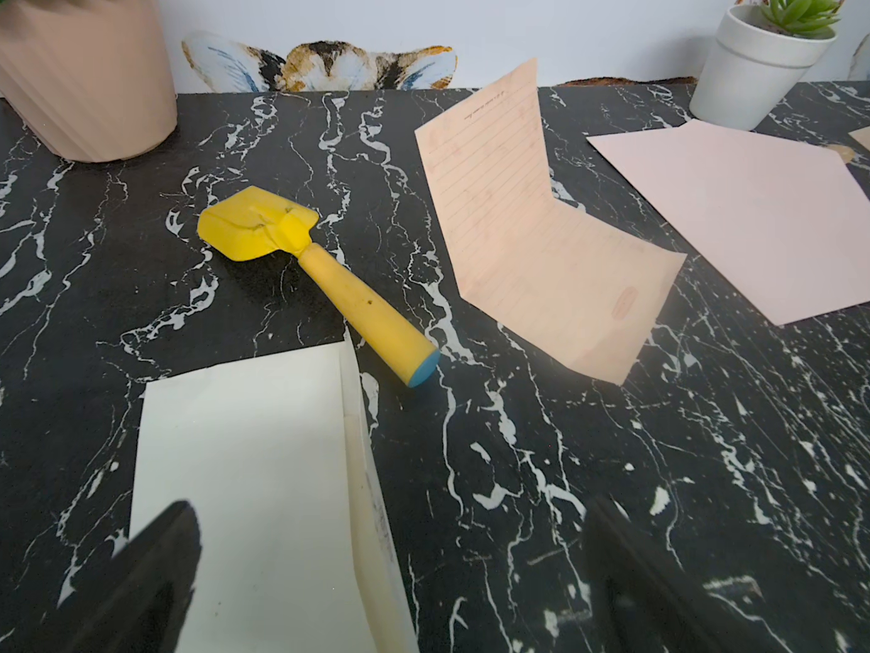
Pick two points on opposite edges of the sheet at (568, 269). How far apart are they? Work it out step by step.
Actual size ≈ 17.9 cm
Opposite edges: (446, 111), (636, 357)
Apparent size = √((636 − 446)² + (357 − 111)²) = 311 px
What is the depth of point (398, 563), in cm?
18.0
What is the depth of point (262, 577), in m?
0.174
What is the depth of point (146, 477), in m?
0.196
